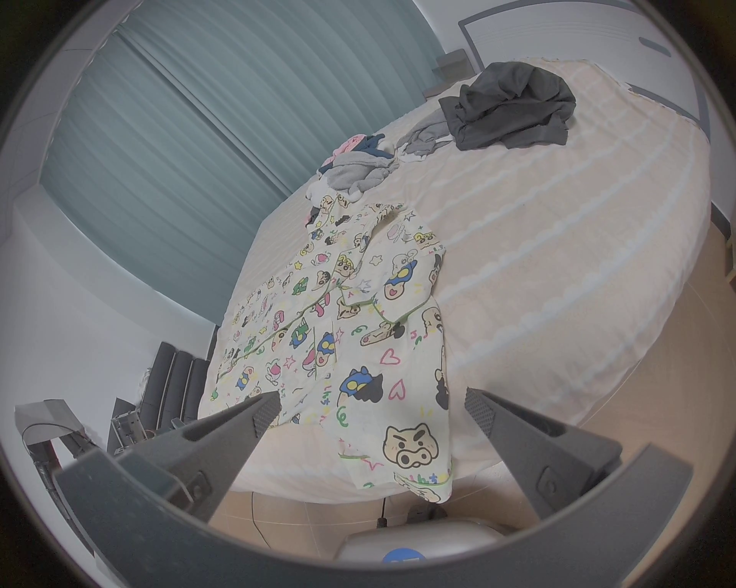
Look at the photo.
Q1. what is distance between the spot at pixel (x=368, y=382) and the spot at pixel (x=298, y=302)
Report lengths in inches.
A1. 9.6

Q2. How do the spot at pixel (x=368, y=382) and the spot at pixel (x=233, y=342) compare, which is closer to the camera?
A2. spot at pixel (x=368, y=382)

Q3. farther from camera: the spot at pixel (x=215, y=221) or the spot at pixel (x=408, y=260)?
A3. spot at pixel (x=215, y=221)

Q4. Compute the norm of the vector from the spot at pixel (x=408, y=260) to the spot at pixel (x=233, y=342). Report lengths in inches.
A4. 20.9

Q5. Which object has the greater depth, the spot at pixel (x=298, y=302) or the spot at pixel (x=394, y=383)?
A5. spot at pixel (x=298, y=302)

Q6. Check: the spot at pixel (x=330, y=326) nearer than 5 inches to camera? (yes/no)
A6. No.

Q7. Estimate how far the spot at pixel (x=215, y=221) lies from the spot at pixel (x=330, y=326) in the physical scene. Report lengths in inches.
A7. 66.6

